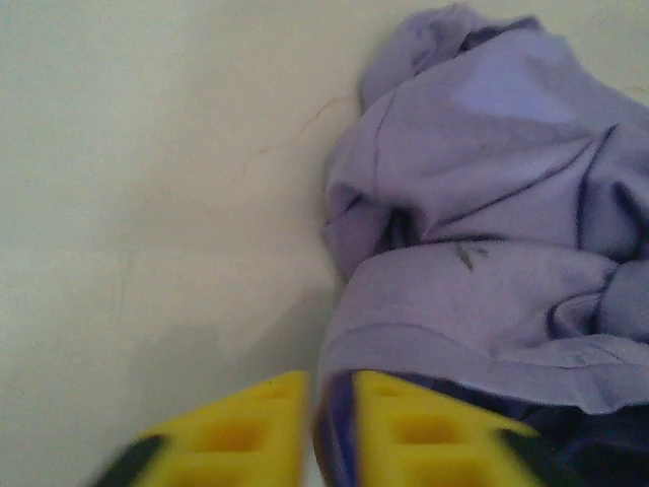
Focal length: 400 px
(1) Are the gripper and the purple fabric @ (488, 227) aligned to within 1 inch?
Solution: No
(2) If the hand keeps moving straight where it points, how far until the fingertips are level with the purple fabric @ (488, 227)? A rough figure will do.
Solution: 7 centimeters
